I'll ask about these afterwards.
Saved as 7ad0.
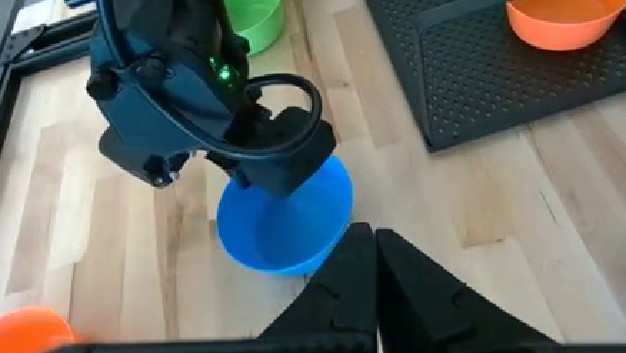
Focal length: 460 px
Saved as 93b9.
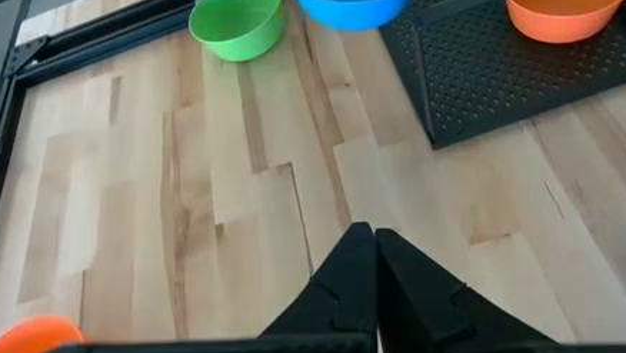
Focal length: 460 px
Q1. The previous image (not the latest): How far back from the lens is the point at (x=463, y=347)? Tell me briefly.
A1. Depth: 5.6 cm.

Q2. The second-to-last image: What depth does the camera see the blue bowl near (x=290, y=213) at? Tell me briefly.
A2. The blue bowl near (x=290, y=213) sits about 42.6 cm away.

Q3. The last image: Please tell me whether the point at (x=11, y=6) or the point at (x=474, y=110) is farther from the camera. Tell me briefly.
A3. That's the point at (x=11, y=6).

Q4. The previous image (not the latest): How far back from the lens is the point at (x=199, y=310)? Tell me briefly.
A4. I'd estimate 41.3 cm.

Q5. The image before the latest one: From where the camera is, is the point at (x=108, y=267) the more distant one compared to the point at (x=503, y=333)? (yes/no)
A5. Yes

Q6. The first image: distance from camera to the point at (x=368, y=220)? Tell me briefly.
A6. The depth is 41.4 cm.

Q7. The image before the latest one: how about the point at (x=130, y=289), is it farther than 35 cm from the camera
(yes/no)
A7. Yes

